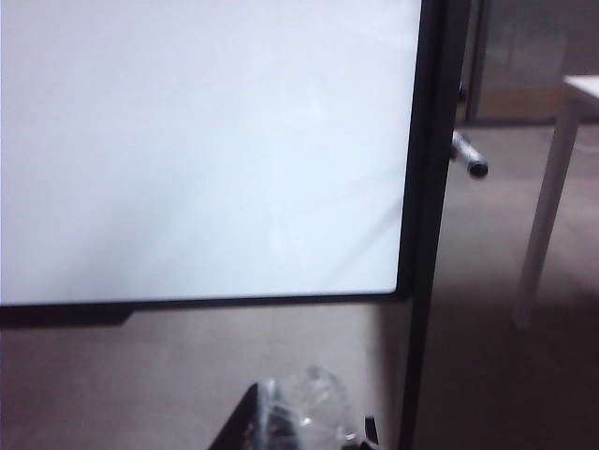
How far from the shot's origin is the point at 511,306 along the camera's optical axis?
4.889 ft

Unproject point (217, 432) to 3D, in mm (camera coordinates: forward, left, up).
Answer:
(1176, 240, -574)

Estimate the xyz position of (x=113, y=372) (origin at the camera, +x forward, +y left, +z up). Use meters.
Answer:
(1.392, 0.622, -0.484)

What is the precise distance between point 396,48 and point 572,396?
1226mm

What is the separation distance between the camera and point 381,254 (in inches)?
19.15

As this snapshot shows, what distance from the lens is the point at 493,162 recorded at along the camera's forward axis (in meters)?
2.41

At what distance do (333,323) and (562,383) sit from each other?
707mm

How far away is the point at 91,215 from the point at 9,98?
0.13 m

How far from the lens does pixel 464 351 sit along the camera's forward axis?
1353 millimetres

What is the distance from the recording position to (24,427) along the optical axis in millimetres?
1228

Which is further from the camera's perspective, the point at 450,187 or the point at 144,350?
the point at 450,187

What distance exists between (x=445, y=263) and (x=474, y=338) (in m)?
0.38

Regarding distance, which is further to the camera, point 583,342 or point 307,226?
point 583,342

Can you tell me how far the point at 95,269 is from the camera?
0.48 m

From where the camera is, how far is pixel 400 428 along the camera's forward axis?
627mm

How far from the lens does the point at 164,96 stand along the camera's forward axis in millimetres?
394

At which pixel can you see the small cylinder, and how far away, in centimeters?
(468,156), 41.5 centimeters

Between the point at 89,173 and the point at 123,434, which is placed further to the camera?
the point at 123,434
